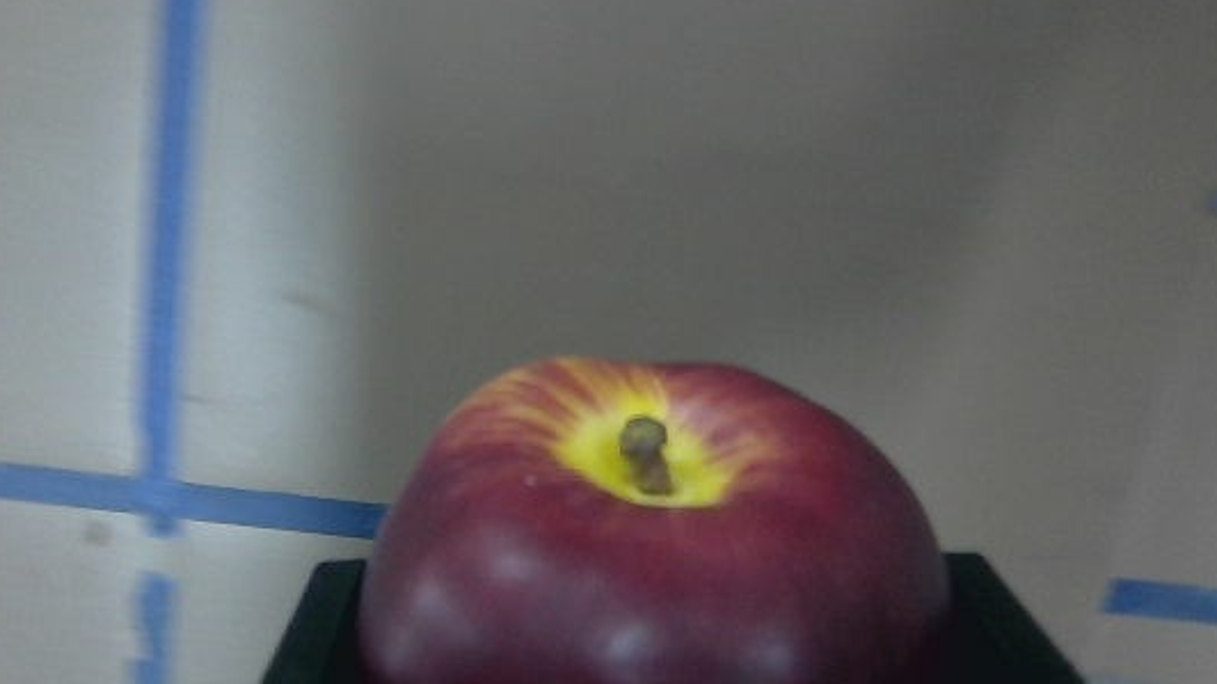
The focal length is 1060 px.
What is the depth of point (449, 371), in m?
0.255
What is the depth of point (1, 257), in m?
0.251
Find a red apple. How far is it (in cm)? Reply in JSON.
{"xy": [634, 561], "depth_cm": 11.8}
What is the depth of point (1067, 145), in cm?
24.0
